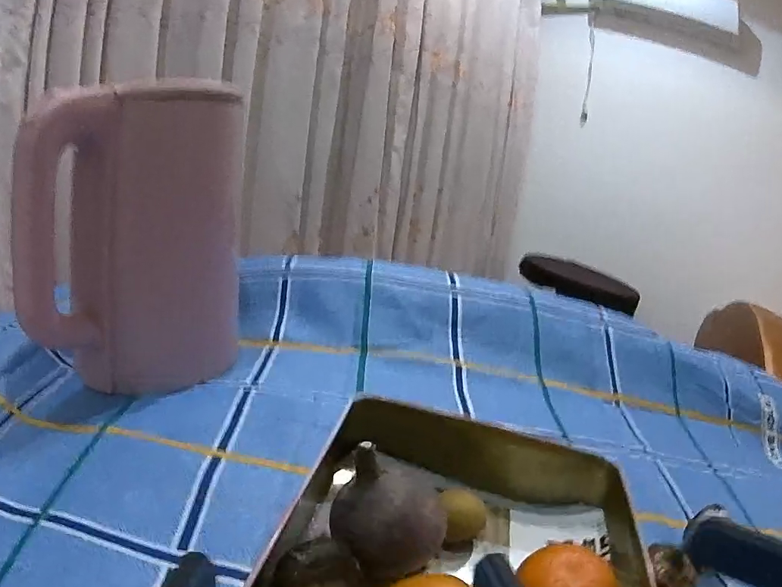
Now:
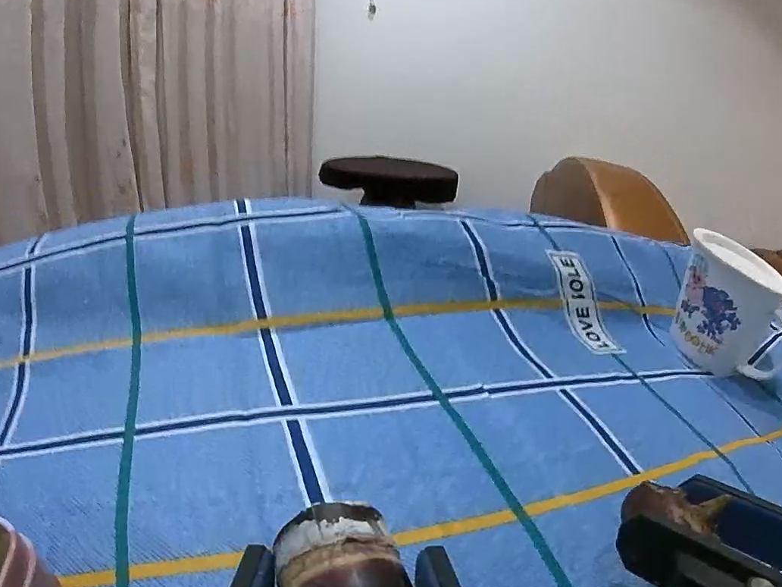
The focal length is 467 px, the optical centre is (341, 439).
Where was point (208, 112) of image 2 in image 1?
[439, 182]
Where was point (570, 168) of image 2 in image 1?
[740, 312]
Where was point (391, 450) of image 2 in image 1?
[699, 487]
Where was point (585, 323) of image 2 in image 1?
[771, 447]
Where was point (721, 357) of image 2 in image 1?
out of view
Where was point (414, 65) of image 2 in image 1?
[615, 179]
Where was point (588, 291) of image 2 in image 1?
[775, 426]
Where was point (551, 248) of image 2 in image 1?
[760, 392]
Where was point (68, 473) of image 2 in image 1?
hidden
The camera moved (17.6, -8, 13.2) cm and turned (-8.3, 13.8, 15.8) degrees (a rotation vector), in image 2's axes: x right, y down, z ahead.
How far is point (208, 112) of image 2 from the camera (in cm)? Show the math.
Same point in image 1: (439, 182)
Lens distortion: too large to triangulate
Depth by eye ≈ 134.4 cm
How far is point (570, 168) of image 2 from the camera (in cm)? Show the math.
Same point in image 1: (740, 312)
Lens distortion: too large to triangulate
Depth by eye ≈ 122.7 cm
